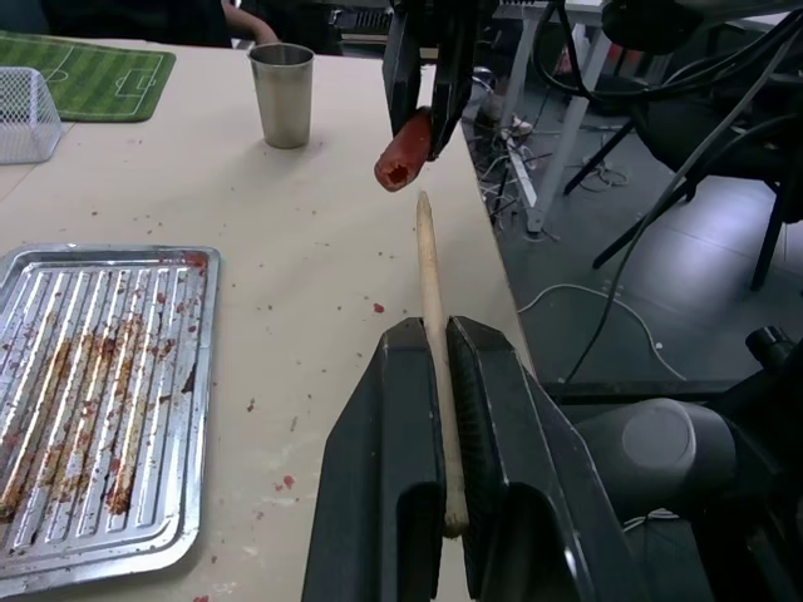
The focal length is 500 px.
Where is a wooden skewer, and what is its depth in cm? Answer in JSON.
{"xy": [456, 517], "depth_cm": 6.7}
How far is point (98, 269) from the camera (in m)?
0.347
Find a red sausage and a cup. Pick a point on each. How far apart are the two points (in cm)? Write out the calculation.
Red sausage: at (403, 159), depth ≈ 18.9 cm
Cup: at (280, 65), depth ≈ 45.0 cm
Offset in the image plane ≈ 19.6 cm
Depth offset = 45.0 - 18.9 = 26.1 cm
Total distance = √(offset in the image plane² + depth offset²) = √(19.6² + 26.1²) = 32.6 cm
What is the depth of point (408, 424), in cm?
6.5
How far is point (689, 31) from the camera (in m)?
0.282
